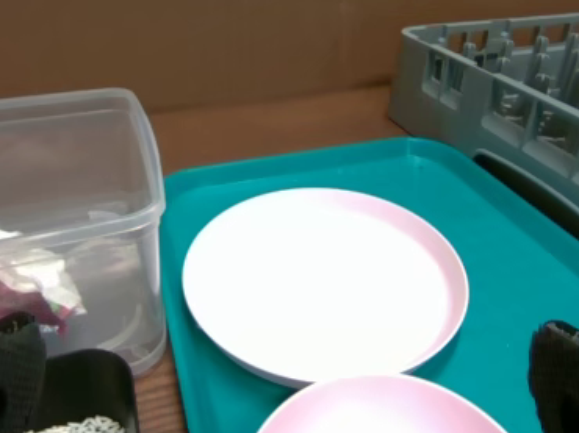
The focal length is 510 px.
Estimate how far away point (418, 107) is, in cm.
55.8
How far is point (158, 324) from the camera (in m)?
0.293
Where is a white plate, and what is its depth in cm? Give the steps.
Position in the image: (327, 283)
Endpoints: (188, 303), (460, 265)
Size in the image = √((460 - 188)² + (303 - 265)²) = 275 px
Actual size ≈ 18.3 cm
Distance from the camera = focal length · actual size / size in the image = 510 · 18.3 / 275 = 33.9 cm
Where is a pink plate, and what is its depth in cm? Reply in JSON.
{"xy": [370, 408], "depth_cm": 23.4}
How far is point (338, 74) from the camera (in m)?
0.670
